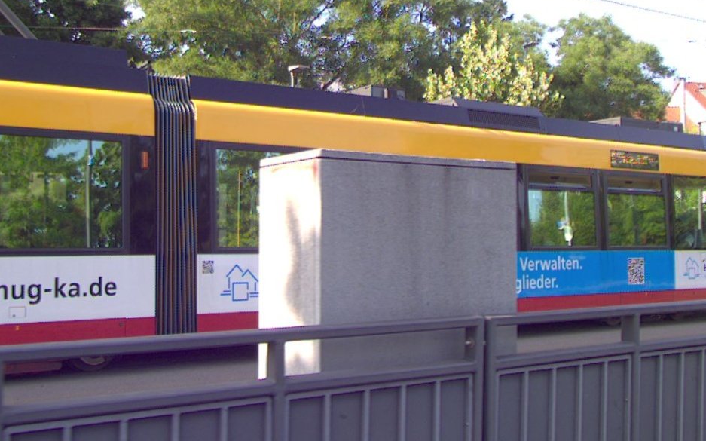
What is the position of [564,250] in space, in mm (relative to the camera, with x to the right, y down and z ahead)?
(3238, 448, 11861)

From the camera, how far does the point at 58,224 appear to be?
7.51 metres

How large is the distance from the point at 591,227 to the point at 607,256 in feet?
1.79

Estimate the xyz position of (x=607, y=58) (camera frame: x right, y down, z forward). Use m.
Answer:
(10.59, -6.57, 32.33)

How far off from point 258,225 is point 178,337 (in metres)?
6.42

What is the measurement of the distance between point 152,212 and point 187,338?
145 centimetres

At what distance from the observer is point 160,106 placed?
325 inches

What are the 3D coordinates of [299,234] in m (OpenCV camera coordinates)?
(-0.16, 0.04, 2.14)

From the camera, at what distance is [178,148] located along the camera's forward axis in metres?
8.32

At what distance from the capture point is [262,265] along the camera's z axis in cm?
231

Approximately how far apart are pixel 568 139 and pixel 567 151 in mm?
194

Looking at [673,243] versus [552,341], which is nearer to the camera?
[552,341]

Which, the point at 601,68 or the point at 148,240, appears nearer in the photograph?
the point at 148,240

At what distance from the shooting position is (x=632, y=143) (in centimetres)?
1294

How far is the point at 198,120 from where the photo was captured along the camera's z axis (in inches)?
332

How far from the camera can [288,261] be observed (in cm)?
219

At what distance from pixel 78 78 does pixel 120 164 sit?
100 centimetres

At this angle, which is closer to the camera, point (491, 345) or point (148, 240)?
point (148, 240)

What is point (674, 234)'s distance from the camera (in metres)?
13.5

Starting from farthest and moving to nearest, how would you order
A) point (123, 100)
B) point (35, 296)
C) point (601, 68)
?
point (601, 68)
point (123, 100)
point (35, 296)

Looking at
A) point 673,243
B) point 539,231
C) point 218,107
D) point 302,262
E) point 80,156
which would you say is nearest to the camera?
point 302,262

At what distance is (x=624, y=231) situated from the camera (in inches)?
507

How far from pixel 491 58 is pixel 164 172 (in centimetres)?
1127
